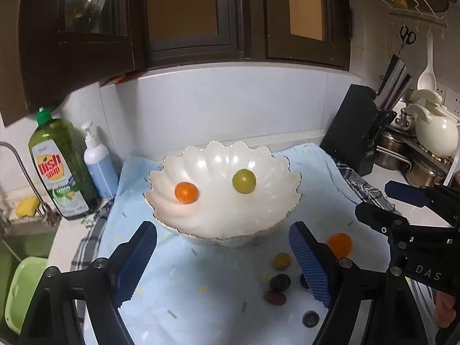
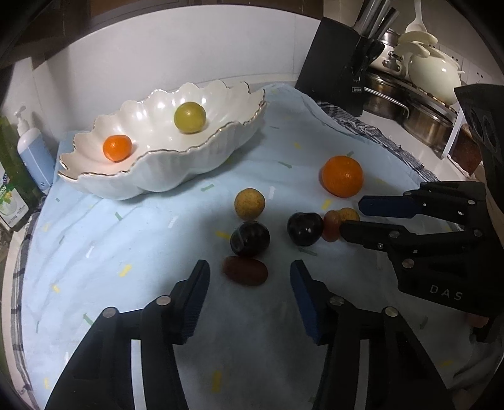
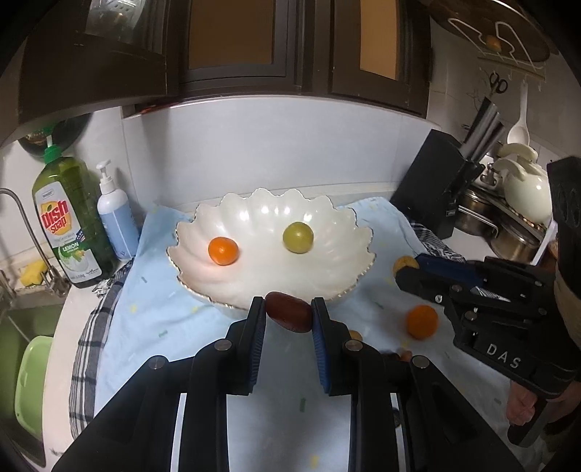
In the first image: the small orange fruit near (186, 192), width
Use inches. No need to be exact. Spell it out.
Two inches.
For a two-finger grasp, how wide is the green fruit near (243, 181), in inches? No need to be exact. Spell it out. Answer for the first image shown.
Two inches.
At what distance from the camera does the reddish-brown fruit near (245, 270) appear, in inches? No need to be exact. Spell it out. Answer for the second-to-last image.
Five inches.
